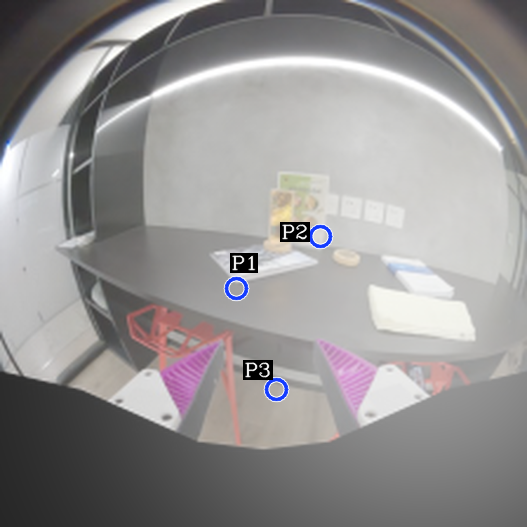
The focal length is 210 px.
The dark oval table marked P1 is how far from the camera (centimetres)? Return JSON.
{"answer_cm": 52.8}

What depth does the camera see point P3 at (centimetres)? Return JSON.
{"answer_cm": 122.3}

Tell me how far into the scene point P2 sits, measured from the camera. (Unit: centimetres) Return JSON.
{"answer_cm": 82.5}

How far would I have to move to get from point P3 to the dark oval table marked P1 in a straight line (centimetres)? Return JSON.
{"answer_cm": 107.5}

